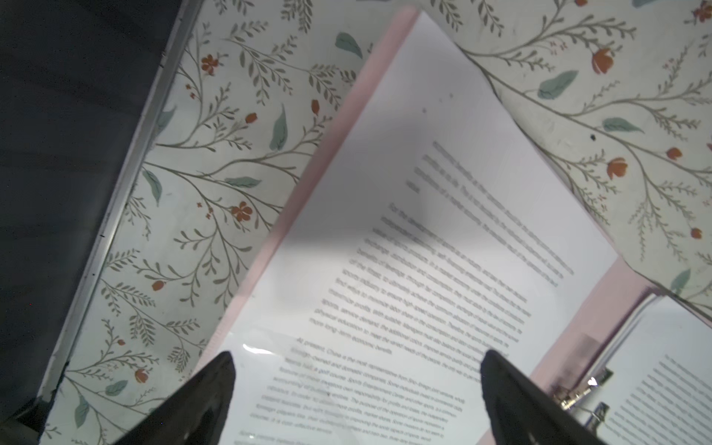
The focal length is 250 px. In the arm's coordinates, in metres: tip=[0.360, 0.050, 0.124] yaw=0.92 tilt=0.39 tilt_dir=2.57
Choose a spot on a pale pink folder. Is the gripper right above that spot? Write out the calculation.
Pale pink folder: pixel (616, 294)
Where the gripper would land: (356, 315)
Error right in the picture ≈ 0.205 m
Error up in the picture ≈ -0.010 m (measured in the arm's xy plane; from this camera angle, the point appears above the landing spot)
Picture right, in the arm's axes = (cos(yaw), sin(yaw)) = (cos(0.92), sin(0.92)) = (0.606, 0.796)
Picture up, in the arm's axes = (-sin(yaw), cos(yaw)) = (-0.796, 0.606)
Move = error right × picture right + error up × picture up = 0.205 × (0.606, 0.796) + (-0.010) × (-0.796, 0.606) = (0.132, 0.157) m
Goal = tip + move = (0.360, 0.050) + (0.132, 0.157) = (0.492, 0.207) m
Distance to move = √(0.132² + 0.157²) = 0.205 m
Lined up (within 0.02 m)? 0.205 ≥ 0.02, so no
